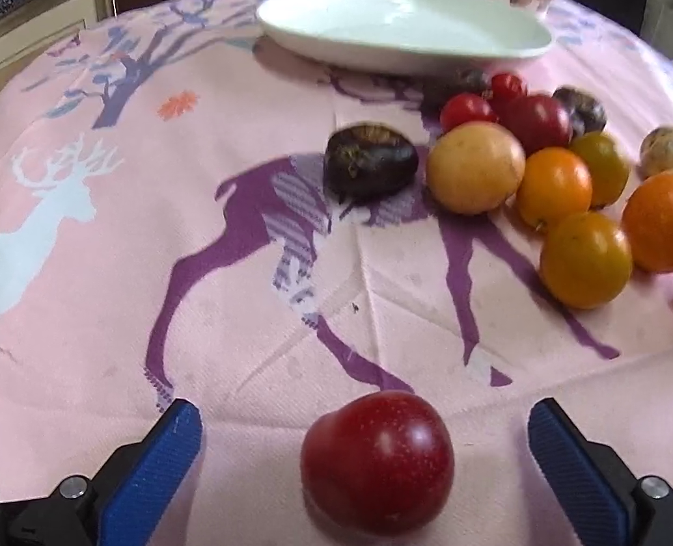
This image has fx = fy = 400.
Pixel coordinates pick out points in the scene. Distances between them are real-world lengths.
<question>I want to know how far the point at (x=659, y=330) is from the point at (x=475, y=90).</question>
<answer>16.0 centimeters.</answer>
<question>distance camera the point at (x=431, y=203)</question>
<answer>17.9 centimeters.</answer>
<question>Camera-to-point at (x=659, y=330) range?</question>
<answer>13.1 centimeters.</answer>
